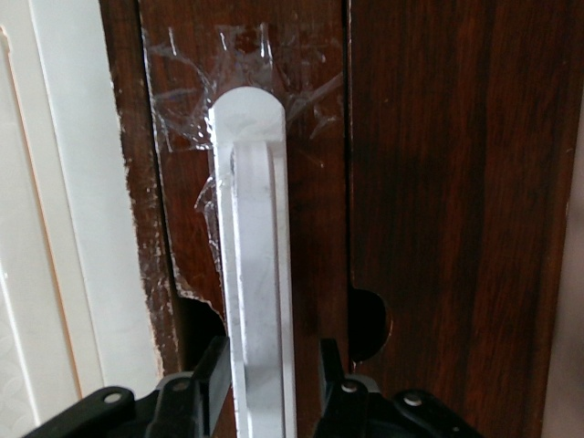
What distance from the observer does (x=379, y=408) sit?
0.11 m

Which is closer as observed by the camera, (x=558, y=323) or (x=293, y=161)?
(x=293, y=161)

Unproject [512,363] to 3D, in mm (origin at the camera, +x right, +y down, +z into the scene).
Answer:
(122, 78, 197)

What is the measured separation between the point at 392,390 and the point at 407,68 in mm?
162

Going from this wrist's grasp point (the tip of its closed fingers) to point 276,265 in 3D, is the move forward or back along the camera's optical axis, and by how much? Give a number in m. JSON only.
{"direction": "back", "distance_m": 0.020}

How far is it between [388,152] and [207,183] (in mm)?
82

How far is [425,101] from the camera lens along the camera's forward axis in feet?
0.53

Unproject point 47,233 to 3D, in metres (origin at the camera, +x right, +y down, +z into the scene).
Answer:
(-0.110, 0.004, 0.157)

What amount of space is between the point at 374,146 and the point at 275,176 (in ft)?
0.16

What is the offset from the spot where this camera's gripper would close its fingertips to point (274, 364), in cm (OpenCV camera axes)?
(0.4, 0.7, -1.5)

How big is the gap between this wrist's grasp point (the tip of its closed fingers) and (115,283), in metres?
0.08

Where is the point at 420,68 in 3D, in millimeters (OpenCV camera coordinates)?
(56, -69, 157)

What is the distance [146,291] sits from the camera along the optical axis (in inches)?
6.26

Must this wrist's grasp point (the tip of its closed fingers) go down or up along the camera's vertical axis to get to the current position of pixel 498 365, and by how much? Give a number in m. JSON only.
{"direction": "down", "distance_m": 0.027}

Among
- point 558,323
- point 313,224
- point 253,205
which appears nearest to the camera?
point 253,205

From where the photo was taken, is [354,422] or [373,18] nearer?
[354,422]

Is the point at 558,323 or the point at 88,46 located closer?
the point at 88,46

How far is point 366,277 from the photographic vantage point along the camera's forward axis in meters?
0.17

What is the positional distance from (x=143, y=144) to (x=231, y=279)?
6.6cm

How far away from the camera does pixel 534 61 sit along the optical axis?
6.47 inches

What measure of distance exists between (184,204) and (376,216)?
0.288ft

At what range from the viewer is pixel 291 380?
6.40 inches

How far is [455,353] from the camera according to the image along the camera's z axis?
191mm

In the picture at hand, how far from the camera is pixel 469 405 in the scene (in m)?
0.20

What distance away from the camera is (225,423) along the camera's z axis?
180 mm

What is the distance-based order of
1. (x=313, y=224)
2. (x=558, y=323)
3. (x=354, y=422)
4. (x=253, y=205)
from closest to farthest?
(x=354, y=422) → (x=253, y=205) → (x=313, y=224) → (x=558, y=323)

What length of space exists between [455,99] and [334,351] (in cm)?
12.5
